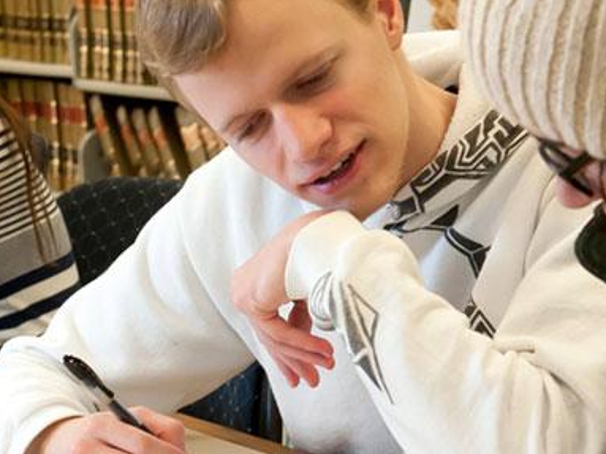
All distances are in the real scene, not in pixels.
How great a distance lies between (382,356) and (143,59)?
1.16 feet

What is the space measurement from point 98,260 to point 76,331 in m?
0.80

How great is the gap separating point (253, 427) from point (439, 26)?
1366 mm

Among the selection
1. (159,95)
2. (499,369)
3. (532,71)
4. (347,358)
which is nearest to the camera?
(532,71)

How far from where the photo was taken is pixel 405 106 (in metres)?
1.49

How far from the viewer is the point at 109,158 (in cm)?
508

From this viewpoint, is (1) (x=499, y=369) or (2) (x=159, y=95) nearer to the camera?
(1) (x=499, y=369)

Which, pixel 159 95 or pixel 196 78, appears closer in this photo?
pixel 196 78

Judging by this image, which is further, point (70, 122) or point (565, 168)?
point (70, 122)

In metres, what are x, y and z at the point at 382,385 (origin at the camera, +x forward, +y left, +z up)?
(1.32, -0.05, -0.11)

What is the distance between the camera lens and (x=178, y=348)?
1.69 metres

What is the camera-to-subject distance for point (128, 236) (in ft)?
8.15

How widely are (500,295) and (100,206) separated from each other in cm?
114

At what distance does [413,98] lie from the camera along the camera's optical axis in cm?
153

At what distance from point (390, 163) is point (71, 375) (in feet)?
1.20

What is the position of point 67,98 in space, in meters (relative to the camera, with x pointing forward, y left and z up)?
(5.40, 0.64, 0.35)

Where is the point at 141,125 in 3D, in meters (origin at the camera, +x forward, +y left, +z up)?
(4.91, 0.40, 0.25)

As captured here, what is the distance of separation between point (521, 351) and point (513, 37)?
52 centimetres

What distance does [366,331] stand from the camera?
1.32 meters

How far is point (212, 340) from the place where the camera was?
5.54 ft

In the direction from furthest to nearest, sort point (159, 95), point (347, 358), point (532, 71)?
point (159, 95) > point (347, 358) > point (532, 71)

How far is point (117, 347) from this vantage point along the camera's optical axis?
1.70 m

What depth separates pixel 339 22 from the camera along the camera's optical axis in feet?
4.72
